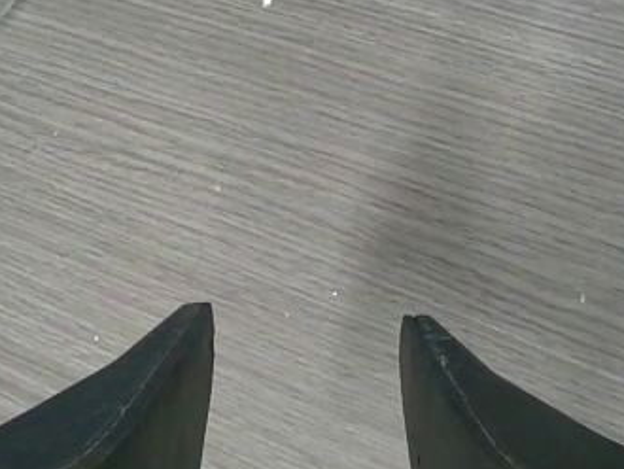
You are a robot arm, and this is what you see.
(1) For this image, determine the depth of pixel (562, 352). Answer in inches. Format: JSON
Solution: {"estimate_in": 8.7}
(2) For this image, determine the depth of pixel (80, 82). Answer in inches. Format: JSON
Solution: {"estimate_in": 10.3}
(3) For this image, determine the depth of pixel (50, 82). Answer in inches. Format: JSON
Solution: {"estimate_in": 10.4}
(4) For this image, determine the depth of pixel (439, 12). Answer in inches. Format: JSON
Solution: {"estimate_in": 8.7}
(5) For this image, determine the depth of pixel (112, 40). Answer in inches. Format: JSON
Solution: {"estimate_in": 10.0}
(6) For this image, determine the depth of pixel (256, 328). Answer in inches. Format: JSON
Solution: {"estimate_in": 9.9}
